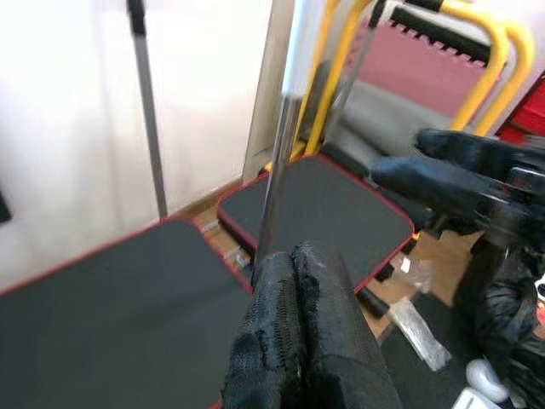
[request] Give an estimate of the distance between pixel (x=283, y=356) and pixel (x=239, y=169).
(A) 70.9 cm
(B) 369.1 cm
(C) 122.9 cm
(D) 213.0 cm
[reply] (C)
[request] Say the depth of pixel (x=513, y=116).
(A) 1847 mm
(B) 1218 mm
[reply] (B)
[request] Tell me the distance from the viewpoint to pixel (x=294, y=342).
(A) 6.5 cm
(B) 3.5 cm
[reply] (A)
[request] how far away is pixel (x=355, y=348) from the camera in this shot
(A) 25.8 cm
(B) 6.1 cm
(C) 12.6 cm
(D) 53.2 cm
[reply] (B)
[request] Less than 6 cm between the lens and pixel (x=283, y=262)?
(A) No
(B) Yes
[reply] (A)
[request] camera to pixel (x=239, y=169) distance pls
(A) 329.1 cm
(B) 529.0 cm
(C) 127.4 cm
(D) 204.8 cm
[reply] (C)
